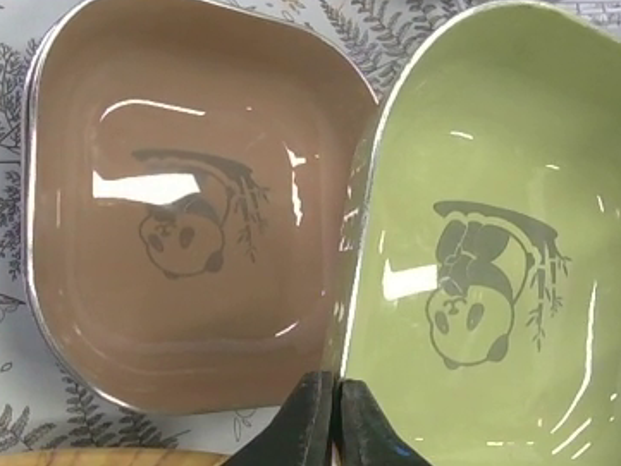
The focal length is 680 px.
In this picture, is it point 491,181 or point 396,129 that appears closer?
point 396,129

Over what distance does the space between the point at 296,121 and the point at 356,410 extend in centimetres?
18.8

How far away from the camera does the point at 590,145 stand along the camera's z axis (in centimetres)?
21.1

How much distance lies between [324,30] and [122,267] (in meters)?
0.157

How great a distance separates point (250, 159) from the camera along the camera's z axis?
279 millimetres

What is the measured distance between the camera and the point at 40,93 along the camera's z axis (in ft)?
0.723

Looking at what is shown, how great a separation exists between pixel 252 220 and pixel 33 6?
0.358ft

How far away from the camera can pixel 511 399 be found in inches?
8.16

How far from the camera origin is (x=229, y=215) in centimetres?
27.3

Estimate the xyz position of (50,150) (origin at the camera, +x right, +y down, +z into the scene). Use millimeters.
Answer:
(-86, -27, 232)

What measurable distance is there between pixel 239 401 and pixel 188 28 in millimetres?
134

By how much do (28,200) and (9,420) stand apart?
3.12 inches

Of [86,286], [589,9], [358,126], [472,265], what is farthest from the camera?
[589,9]

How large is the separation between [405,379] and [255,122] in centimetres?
13.4

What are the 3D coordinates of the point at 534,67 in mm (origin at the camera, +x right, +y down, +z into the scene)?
(61, -44, 186)

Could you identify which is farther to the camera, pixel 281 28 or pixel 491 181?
pixel 281 28

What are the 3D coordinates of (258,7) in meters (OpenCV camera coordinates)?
(-0.022, -0.098, 0.311)

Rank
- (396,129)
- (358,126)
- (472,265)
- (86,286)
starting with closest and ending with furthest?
(396,129) → (472,265) → (86,286) → (358,126)

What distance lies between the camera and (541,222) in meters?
0.212

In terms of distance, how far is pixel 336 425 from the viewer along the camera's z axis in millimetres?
116

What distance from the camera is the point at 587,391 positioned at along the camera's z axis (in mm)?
218

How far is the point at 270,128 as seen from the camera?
0.926 ft

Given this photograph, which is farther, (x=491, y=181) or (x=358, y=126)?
(x=358, y=126)
